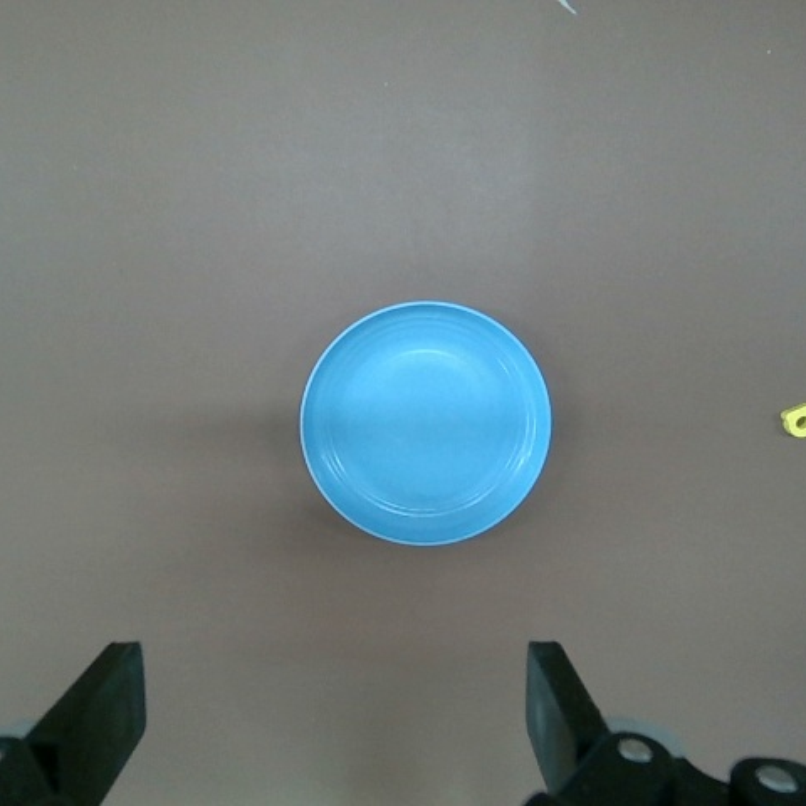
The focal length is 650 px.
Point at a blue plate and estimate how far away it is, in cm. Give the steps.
Location: (427, 407)
Opposite edges: (301, 423), (551, 423)
Apparent size = 551 - 301 = 250 px
Physical size ≈ 19.6 cm
Depth = focal length * physical size / apparent size = 650 * 19.6 / 250 = 51.0 cm
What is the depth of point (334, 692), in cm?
58.4
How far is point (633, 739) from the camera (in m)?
0.106
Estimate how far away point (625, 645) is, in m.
0.571
